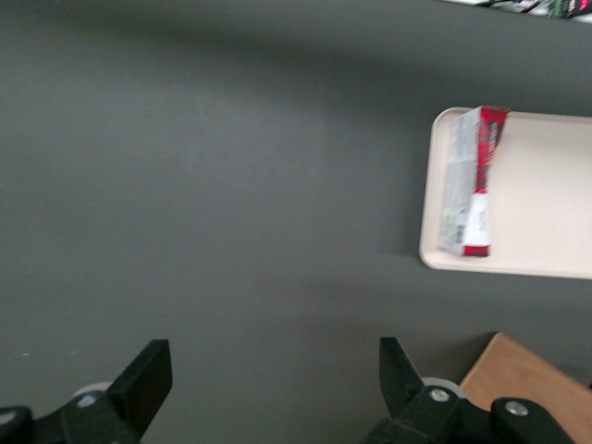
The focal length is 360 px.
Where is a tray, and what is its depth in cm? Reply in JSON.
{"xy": [541, 170], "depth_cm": 59.9}
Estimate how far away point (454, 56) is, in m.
0.580
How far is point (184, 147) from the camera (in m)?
0.594
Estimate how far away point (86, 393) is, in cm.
10.6
